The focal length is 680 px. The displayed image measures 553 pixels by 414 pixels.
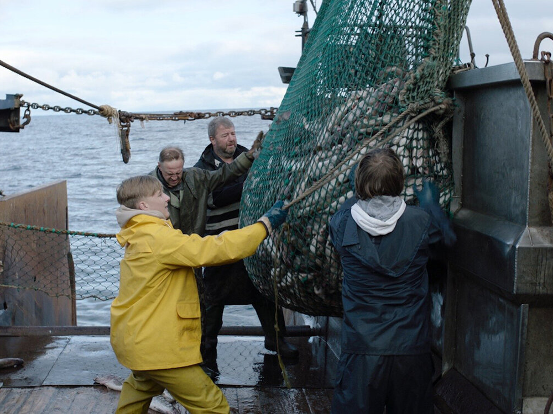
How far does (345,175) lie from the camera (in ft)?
10.8

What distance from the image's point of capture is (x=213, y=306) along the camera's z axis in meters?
4.97

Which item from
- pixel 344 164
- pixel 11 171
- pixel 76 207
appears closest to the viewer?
pixel 344 164

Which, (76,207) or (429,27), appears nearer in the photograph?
(429,27)

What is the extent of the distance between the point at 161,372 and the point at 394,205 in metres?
1.35

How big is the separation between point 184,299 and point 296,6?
4.34m

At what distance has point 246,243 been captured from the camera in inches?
123

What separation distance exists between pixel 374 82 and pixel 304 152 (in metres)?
0.52

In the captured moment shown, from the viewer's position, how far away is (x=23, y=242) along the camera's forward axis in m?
7.65

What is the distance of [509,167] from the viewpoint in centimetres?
298

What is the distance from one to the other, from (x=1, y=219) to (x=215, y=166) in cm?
309

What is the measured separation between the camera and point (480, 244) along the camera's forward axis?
3085 millimetres

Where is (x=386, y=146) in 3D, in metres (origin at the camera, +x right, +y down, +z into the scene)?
(0.52, -0.29, 3.21)

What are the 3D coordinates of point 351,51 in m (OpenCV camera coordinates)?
(0.40, -0.82, 3.57)

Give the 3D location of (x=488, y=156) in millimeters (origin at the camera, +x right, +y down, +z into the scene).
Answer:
(986, -236, 3167)

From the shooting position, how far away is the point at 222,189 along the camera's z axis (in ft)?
16.4

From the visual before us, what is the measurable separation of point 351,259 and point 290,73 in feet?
11.0

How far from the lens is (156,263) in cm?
313

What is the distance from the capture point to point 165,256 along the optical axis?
311 centimetres

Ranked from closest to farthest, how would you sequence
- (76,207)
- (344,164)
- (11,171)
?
1. (344,164)
2. (76,207)
3. (11,171)

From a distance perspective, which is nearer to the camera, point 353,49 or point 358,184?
point 358,184

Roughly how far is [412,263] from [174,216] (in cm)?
214

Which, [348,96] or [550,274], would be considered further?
[348,96]
